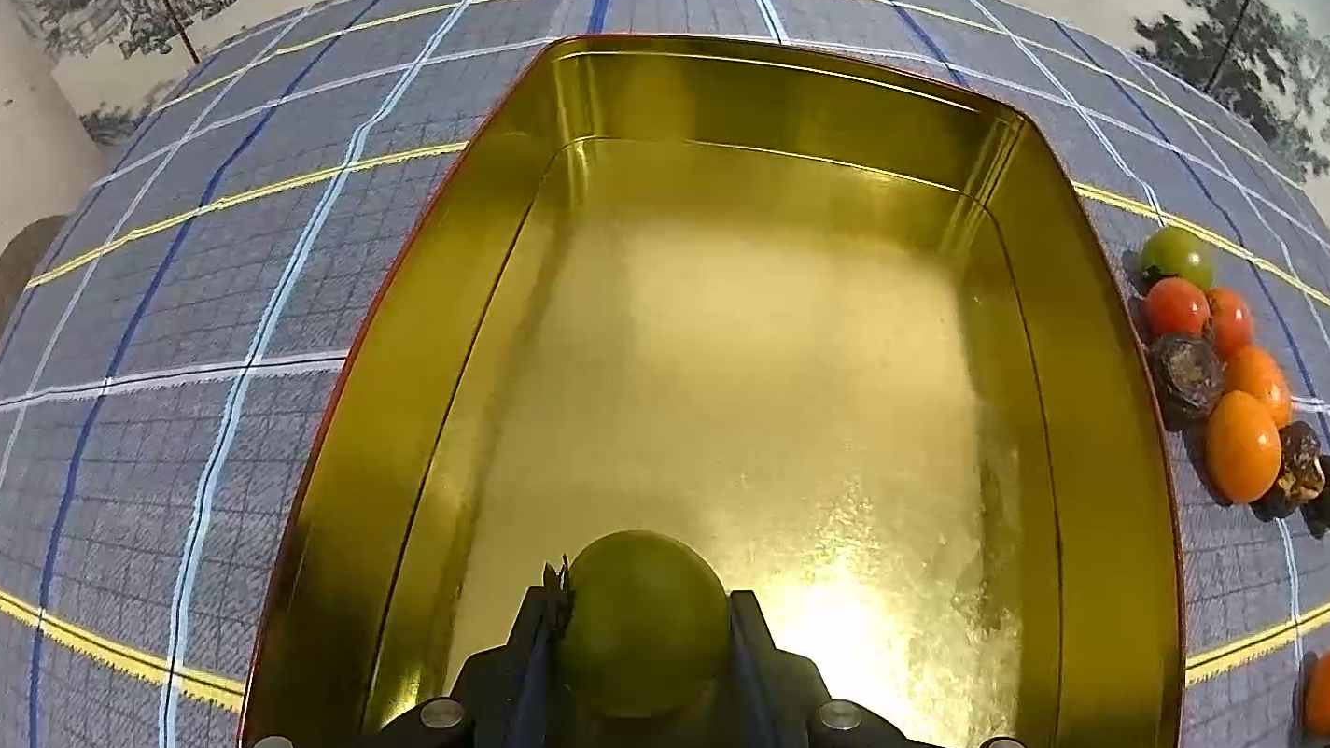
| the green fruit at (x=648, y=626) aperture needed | 0.029 m. |
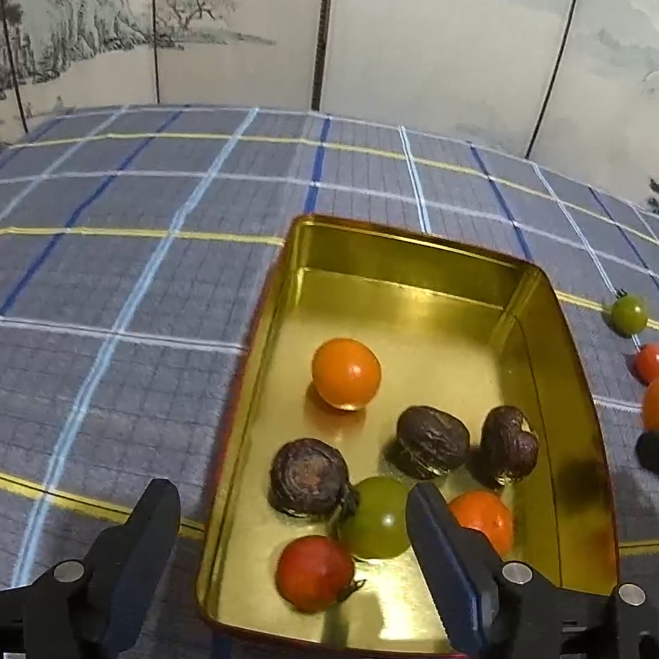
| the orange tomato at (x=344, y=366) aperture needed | 0.035 m. |
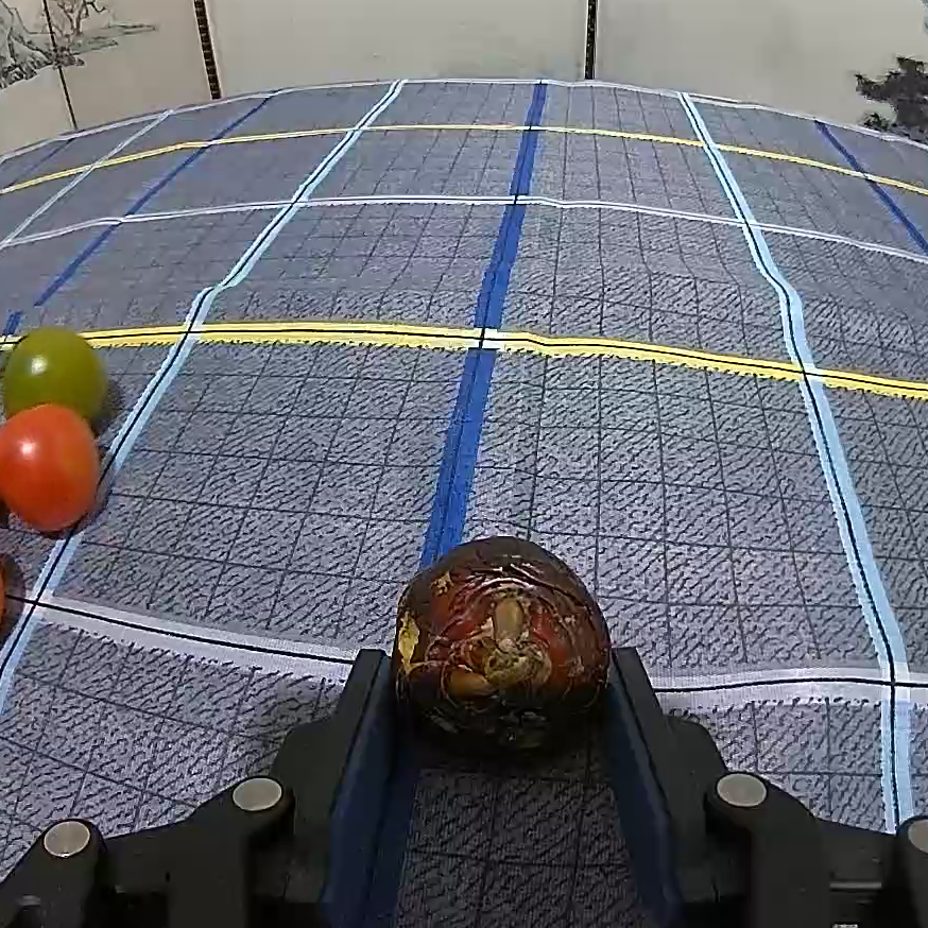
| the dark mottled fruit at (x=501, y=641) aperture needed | 0.036 m. |
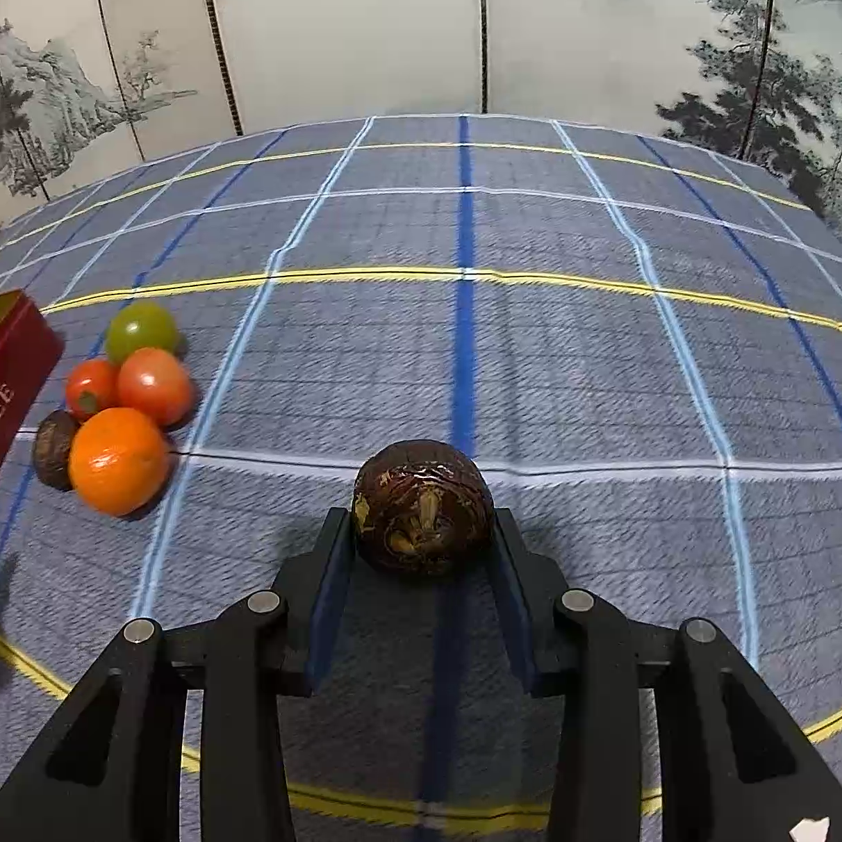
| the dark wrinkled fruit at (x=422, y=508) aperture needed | 0.036 m. |
